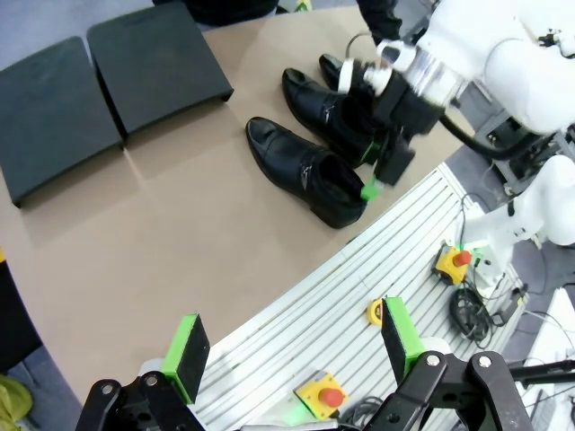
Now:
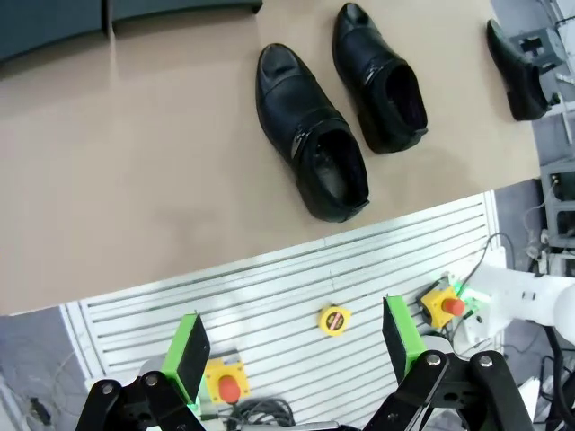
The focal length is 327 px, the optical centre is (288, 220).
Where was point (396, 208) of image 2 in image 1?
[389, 202]
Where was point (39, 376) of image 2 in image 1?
out of view
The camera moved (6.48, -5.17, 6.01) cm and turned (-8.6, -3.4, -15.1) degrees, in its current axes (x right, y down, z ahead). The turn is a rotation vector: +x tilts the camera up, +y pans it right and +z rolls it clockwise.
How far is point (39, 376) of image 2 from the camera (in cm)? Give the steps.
Match in image 1: out of view, so can't triangulate
Depth ≈ 95.1 cm
